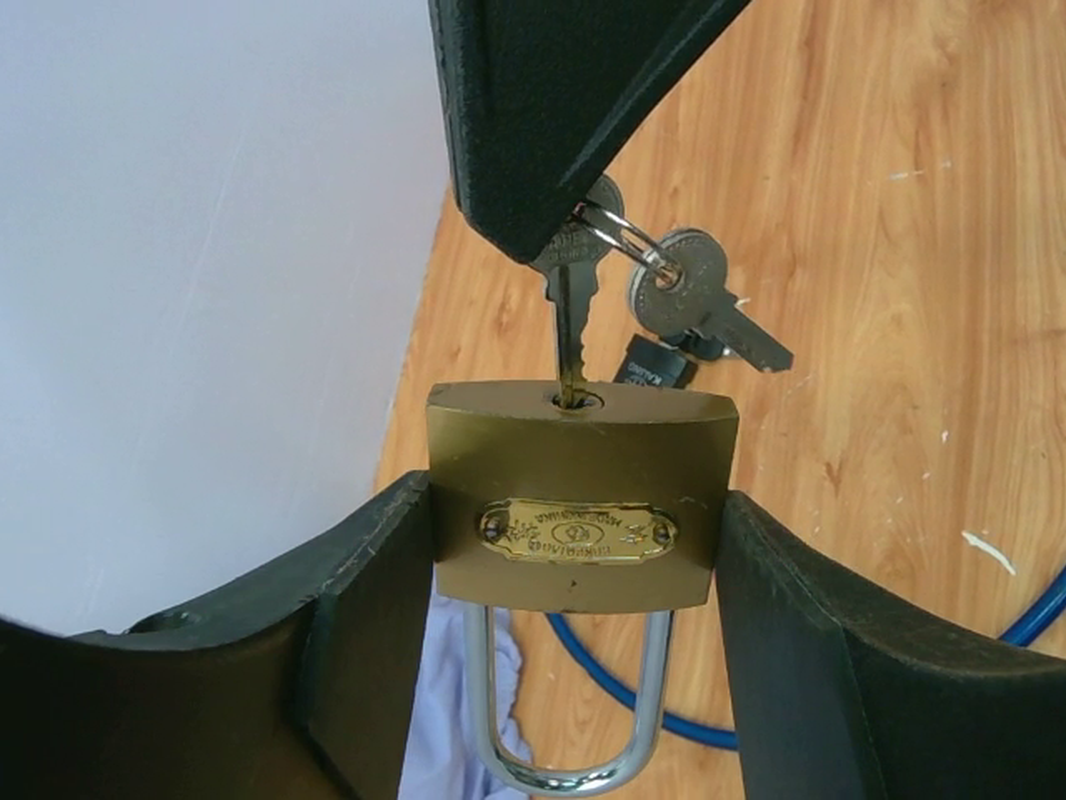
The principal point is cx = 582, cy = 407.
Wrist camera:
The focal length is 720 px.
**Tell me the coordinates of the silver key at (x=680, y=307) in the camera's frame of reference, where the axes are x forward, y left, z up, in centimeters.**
(12.7, -1.7, 1.8)

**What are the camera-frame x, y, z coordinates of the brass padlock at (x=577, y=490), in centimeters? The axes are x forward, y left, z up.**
(13.0, 0.1, -1.5)

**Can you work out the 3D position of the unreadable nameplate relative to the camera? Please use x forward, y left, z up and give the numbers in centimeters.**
(13.3, 0.6, -2.3)

